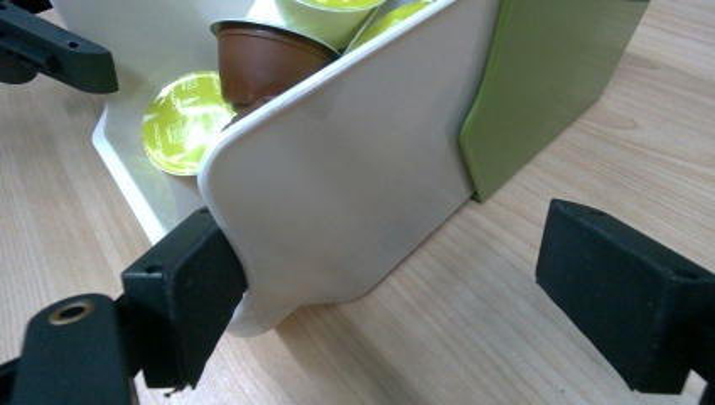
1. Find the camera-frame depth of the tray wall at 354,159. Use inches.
Looks like 3.4in.
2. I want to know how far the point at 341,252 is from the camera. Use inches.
4.5in.
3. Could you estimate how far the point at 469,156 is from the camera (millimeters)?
That's 139mm.
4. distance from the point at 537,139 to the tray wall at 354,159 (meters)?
I'd say 0.134m.
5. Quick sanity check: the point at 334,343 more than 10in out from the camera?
No.
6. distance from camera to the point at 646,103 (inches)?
That's 8.7in.
